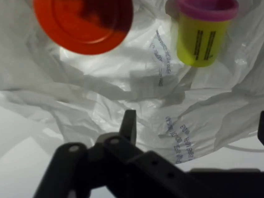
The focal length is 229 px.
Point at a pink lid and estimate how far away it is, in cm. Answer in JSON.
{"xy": [209, 13], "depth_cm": 17.3}
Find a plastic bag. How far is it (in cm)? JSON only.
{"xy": [235, 107], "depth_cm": 24.6}
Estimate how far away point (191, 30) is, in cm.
18.7
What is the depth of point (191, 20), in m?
0.181
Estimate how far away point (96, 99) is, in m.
0.218
